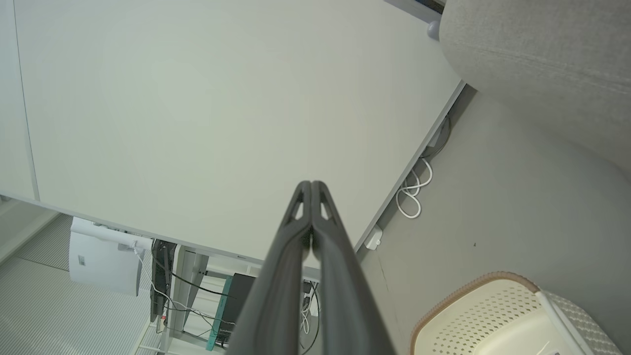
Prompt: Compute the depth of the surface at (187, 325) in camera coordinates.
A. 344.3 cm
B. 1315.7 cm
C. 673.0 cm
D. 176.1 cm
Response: D. 176.1 cm

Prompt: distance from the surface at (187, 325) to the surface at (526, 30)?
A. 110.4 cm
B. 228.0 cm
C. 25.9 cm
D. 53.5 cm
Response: B. 228.0 cm

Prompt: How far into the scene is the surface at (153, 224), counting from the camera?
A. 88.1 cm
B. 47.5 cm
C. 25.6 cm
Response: A. 88.1 cm

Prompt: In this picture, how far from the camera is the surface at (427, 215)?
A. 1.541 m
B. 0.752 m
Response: B. 0.752 m

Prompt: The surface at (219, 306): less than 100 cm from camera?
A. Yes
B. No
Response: B. No

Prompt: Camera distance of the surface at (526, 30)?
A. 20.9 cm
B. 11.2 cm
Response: A. 20.9 cm

